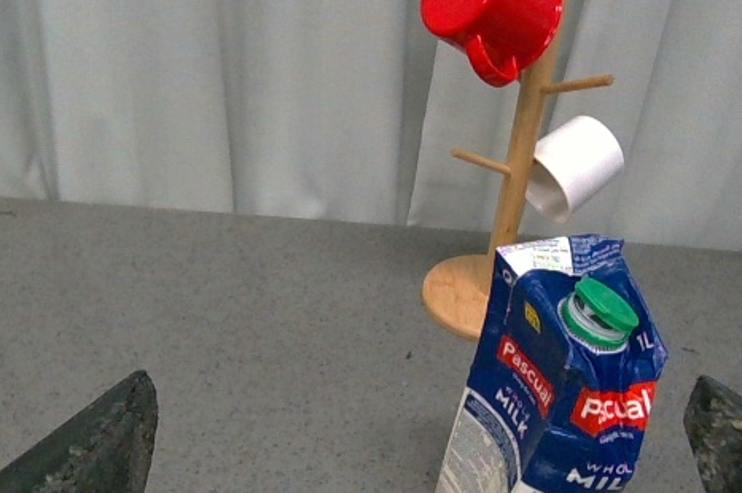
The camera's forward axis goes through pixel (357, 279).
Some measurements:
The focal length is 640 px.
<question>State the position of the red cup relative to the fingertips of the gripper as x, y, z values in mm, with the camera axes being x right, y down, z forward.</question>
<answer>[73, -188, 293]</answer>
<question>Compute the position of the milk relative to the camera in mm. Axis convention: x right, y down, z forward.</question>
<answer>[87, 58, 273]</answer>
